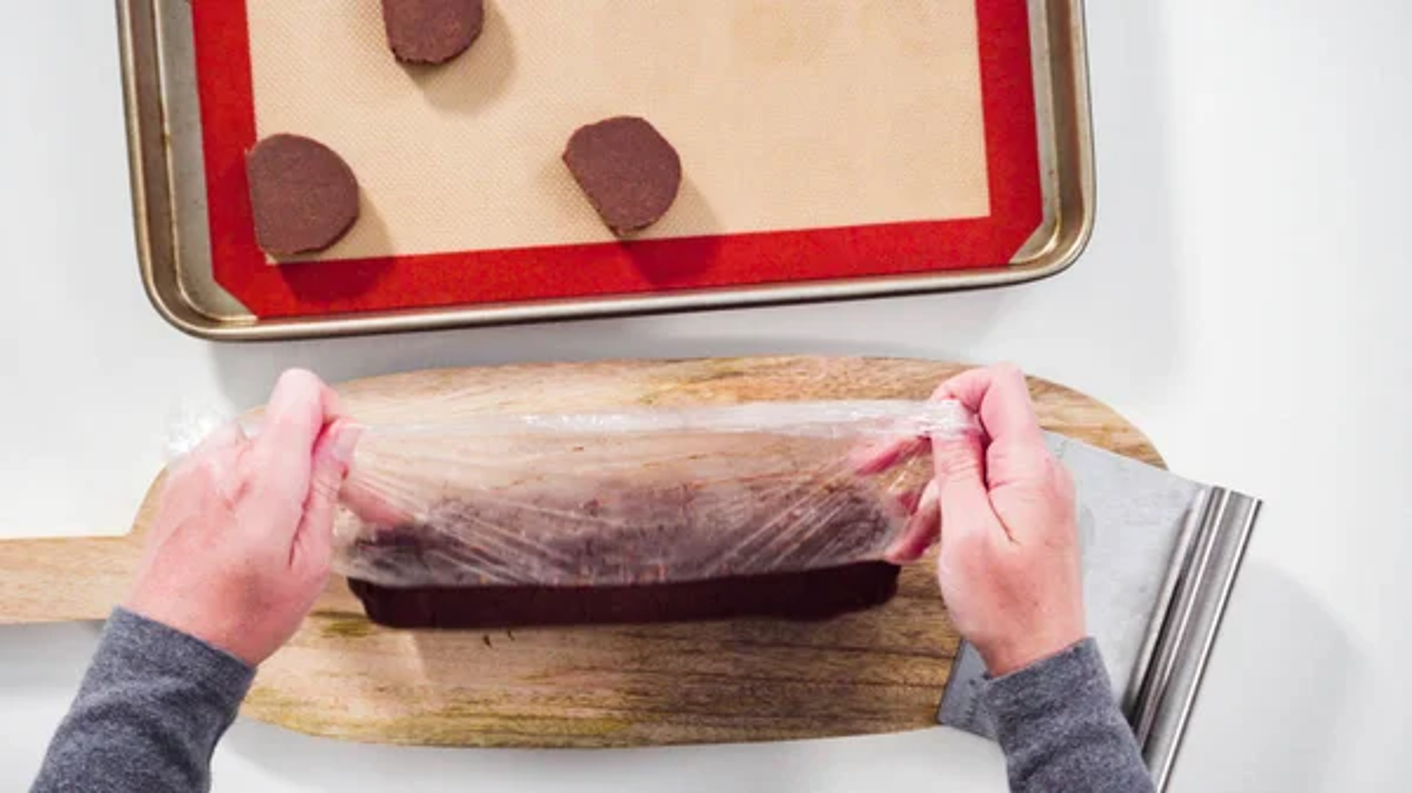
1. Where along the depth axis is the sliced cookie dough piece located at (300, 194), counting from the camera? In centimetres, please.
68.5 centimetres
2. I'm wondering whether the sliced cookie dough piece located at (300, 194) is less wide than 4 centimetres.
No
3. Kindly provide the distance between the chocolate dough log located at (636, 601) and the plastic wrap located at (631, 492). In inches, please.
2.5 inches
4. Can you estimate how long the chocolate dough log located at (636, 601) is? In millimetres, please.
236 millimetres
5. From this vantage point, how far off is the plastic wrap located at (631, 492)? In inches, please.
25.2 inches
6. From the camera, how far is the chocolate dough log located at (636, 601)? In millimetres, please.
679 millimetres
